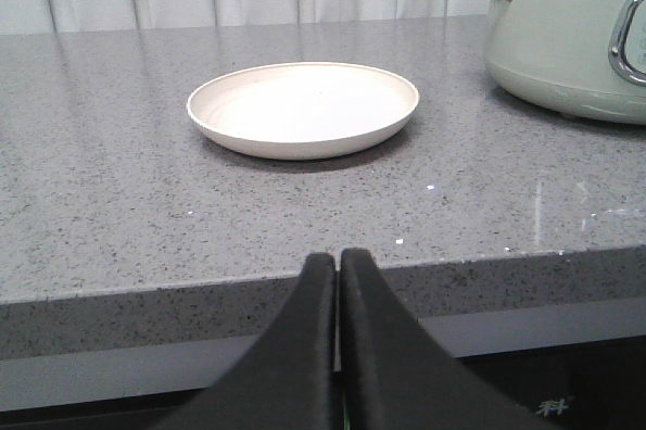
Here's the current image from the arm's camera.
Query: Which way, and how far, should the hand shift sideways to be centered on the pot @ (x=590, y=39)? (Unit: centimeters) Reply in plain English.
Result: I need to move sideways to line up with the pot @ (x=590, y=39), and the move is 19.8 centimeters to the right.
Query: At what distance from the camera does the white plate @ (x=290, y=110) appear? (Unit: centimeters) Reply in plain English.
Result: The white plate @ (x=290, y=110) sits 48.6 centimeters from the camera.
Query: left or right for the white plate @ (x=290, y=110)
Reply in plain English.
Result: To bring the tool in line with the white plate @ (x=290, y=110), nudge it left.
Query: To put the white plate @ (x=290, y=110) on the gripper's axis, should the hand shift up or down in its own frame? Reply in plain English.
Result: In the tool frame, the vertical direction toward the white plate @ (x=290, y=110) is down.
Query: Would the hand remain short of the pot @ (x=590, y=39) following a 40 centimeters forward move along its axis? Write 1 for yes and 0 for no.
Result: 0
